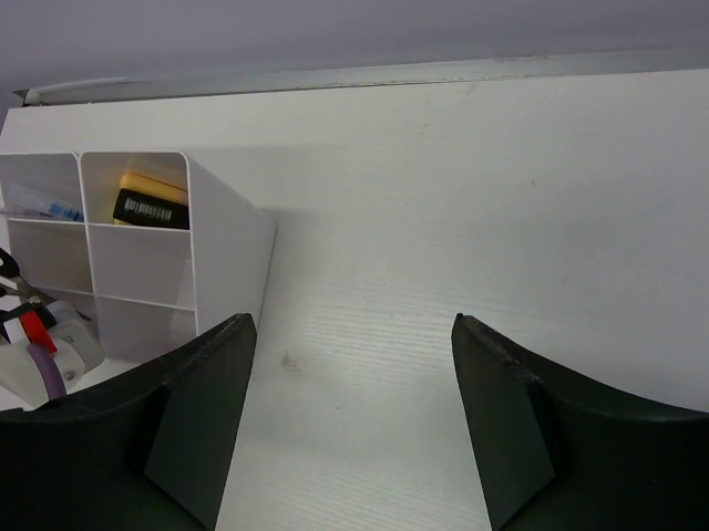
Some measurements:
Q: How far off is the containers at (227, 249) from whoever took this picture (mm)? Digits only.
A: 327
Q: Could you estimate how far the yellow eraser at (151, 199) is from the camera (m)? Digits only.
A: 0.328
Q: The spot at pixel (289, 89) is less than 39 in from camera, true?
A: Yes.
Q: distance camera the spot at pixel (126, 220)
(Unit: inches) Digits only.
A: 12.6
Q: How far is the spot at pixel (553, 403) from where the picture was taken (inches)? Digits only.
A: 2.9
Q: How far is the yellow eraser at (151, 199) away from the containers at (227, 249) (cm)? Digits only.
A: 7.0
